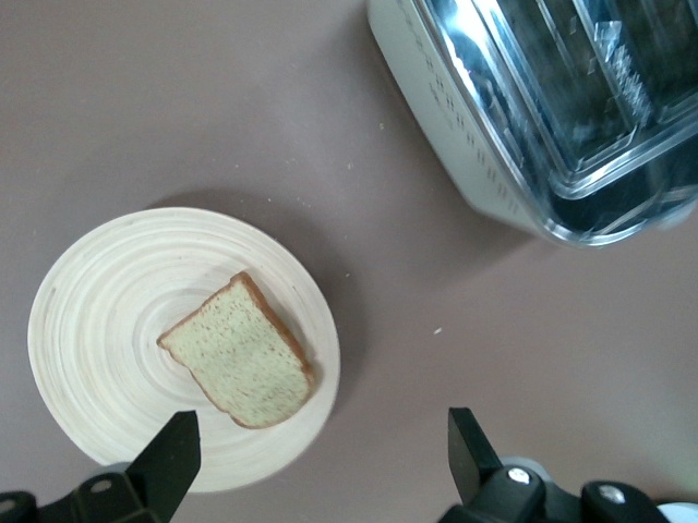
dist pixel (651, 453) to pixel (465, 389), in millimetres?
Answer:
About 235 millimetres.
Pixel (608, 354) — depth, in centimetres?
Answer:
It's roughly 44.6 centimetres from the lens.
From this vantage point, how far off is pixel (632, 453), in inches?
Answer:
Maybe 18.7 inches.
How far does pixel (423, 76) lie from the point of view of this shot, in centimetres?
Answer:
About 26.9 centimetres from the camera.
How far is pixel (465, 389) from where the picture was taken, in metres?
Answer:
Estimated at 0.452 metres.
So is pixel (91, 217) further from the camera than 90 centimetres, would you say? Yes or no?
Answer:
no
